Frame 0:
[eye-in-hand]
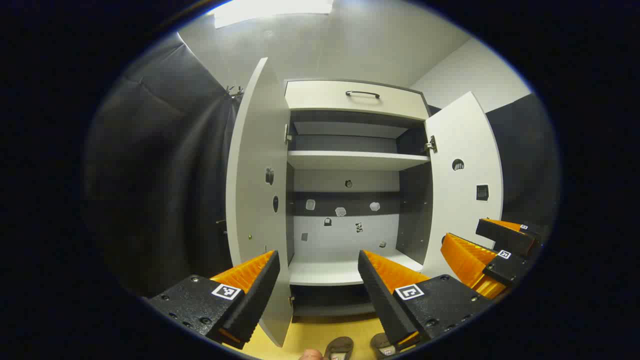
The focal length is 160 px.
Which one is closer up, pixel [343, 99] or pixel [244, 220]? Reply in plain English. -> The closer one is pixel [244, 220].
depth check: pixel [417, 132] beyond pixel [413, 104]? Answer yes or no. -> yes
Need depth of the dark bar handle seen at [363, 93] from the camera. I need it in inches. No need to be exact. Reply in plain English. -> That's 17 inches.
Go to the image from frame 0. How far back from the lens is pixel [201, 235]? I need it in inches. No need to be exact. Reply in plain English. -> That's 20 inches.
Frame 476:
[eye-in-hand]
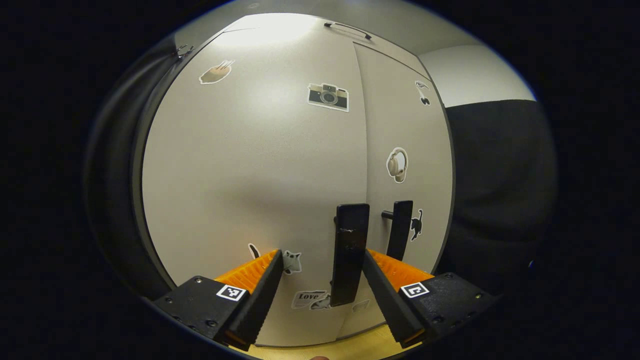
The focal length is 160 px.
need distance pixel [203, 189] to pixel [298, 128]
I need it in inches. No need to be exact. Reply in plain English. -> It's about 5 inches.
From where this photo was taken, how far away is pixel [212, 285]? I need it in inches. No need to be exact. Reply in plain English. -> Depth: 2 inches.
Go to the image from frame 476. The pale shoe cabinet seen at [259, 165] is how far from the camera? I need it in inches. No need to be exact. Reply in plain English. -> It's about 6 inches away.
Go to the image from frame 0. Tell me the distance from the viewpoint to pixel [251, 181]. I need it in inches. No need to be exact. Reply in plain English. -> Estimated at 8 inches.
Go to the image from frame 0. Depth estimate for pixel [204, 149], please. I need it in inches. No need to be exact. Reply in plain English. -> The depth is 23 inches.
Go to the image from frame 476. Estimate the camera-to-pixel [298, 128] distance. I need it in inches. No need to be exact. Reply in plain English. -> That's 6 inches.
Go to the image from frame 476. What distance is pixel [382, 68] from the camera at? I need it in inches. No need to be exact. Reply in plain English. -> It's about 9 inches away.
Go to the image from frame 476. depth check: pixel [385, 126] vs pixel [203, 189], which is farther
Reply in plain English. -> It's pixel [385, 126].
